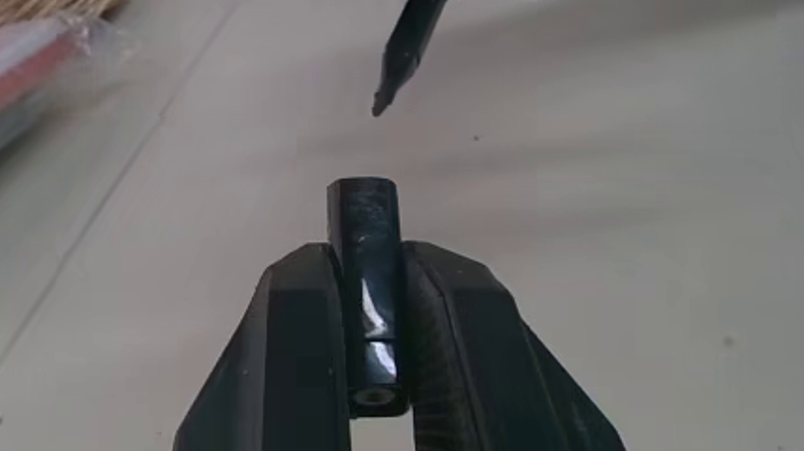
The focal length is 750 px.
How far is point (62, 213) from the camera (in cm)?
36.8
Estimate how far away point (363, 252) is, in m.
0.096
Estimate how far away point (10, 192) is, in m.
0.411
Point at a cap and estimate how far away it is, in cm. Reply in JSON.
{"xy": [365, 248], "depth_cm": 9.6}
